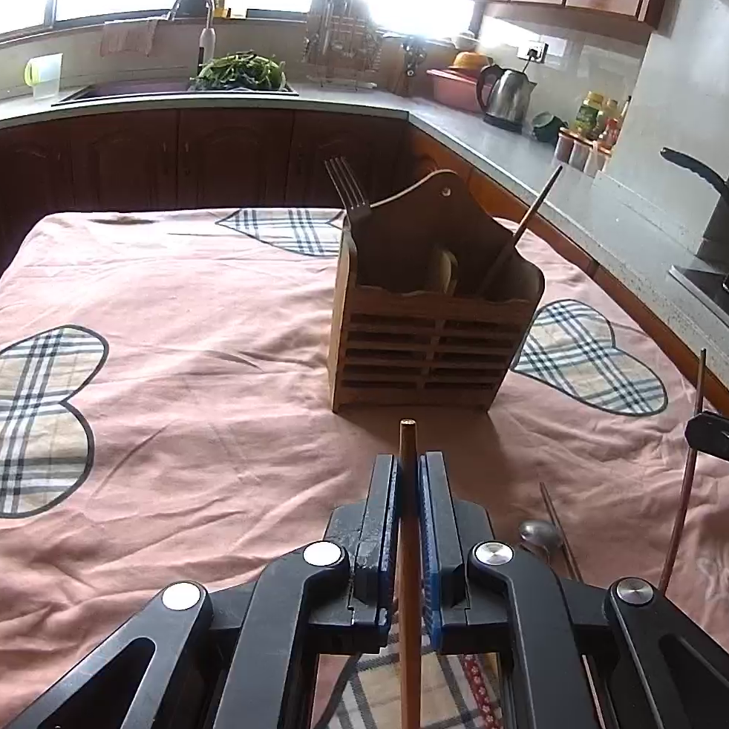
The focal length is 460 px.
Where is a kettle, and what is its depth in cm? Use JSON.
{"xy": [505, 94], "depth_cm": 139.8}
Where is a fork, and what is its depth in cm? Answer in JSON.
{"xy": [347, 189], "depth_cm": 31.8}
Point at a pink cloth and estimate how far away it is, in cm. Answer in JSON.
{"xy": [187, 382], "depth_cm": 34.6}
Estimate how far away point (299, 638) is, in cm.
5.9
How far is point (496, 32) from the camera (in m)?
1.712
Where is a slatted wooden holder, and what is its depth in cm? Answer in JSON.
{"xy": [433, 338], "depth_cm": 33.9}
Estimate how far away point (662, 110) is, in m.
0.826
